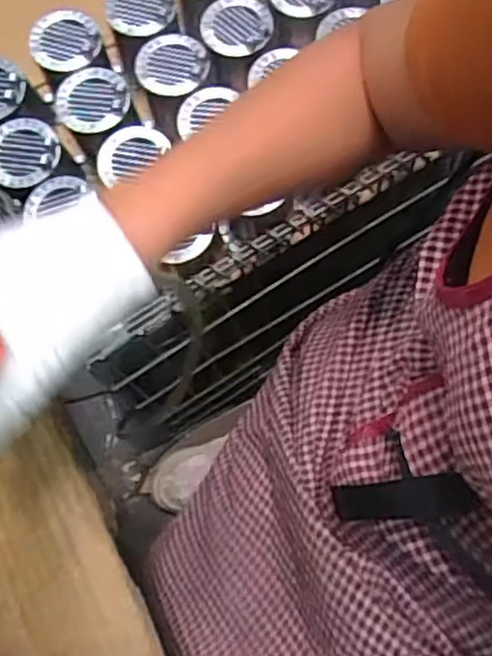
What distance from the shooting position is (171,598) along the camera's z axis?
618 mm

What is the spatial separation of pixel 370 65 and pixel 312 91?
3.6cm

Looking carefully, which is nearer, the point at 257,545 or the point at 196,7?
the point at 257,545

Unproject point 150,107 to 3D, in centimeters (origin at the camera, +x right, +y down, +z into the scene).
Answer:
(-12.4, -28.9, 88.2)

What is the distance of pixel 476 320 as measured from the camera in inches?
12.09

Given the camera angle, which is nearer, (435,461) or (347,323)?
(435,461)

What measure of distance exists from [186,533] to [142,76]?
51.2 centimetres

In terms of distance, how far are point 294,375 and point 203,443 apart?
531mm

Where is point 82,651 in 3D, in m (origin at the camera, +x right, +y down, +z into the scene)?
(-0.090, 0.179, 0.404)

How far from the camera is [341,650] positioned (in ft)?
1.615

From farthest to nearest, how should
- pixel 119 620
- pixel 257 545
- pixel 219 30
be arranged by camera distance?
pixel 219 30, pixel 257 545, pixel 119 620

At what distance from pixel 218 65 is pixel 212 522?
0.510 m

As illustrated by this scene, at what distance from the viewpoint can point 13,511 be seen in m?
0.425

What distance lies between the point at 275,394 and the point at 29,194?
0.405 metres

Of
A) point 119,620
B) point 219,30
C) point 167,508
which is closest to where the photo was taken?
point 119,620

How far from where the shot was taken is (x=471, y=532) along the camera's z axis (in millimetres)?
419

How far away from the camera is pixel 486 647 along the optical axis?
455mm

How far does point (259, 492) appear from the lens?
0.573 metres

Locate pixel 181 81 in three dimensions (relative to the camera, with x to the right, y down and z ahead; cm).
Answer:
(-7.6, -29.1, 79.1)

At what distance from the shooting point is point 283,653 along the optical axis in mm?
527

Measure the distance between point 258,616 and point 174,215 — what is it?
35.0cm

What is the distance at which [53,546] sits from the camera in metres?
0.419

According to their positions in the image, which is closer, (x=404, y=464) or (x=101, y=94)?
(x=404, y=464)
